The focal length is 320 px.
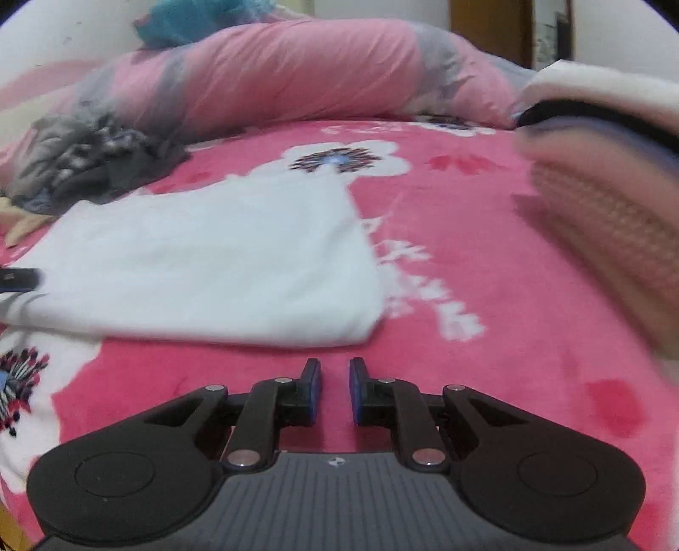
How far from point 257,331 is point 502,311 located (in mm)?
152

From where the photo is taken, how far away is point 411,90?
2.010 ft

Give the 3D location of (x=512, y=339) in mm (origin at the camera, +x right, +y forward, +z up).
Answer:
(104, 167, -28)

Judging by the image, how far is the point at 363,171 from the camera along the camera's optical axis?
1.351 feet

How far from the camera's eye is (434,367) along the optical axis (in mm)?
156

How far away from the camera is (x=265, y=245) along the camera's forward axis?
227 millimetres

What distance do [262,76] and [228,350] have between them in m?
0.631

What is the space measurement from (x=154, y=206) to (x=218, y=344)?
284 mm

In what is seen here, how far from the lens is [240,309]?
7.14 inches

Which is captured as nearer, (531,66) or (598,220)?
(598,220)

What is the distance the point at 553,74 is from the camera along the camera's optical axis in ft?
0.633

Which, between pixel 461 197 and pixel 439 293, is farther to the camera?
pixel 461 197

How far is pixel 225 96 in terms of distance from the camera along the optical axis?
574 mm

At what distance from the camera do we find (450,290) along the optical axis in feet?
0.675

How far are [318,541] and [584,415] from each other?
155mm

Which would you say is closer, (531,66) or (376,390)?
(376,390)

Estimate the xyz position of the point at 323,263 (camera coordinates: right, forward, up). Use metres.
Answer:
(-0.009, 0.209, 0.019)
